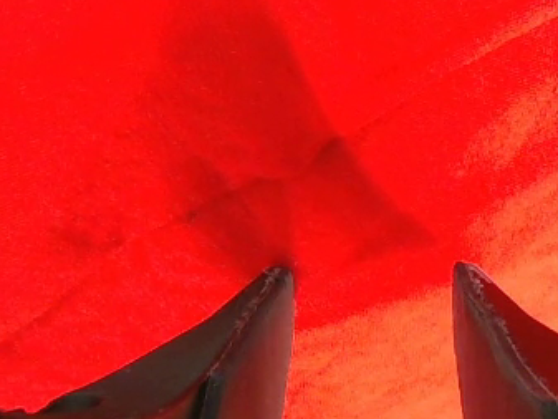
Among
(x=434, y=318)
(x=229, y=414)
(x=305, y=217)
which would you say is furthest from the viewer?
(x=434, y=318)

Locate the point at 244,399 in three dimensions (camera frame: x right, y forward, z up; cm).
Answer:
(-0.5, 9.9, -2.9)

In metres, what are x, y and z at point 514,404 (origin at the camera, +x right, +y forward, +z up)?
(0.030, 0.080, -0.025)

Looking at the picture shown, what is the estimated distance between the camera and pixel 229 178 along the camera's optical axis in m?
0.13

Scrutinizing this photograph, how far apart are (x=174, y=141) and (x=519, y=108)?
0.223ft

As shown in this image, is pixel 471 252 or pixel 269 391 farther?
pixel 471 252

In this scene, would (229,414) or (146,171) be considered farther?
(146,171)

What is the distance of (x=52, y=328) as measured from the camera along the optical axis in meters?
0.15

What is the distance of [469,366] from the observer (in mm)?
119

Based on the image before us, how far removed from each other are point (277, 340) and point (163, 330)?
0.04 m

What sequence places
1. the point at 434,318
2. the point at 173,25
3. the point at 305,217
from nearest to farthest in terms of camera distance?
the point at 173,25
the point at 305,217
the point at 434,318

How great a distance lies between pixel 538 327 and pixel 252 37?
69 millimetres

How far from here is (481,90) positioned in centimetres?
12.2

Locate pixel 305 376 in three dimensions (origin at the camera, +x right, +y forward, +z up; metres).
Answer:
(0.007, 0.171, -0.044)

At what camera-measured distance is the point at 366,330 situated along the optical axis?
0.16m

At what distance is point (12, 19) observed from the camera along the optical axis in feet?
0.36

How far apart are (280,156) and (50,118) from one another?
0.139ft

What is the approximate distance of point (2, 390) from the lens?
0.17 metres

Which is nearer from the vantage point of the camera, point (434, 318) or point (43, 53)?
point (43, 53)

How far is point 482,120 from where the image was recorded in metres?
0.13

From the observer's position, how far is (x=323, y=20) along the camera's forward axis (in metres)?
0.11

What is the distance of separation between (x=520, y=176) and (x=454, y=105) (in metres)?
0.03
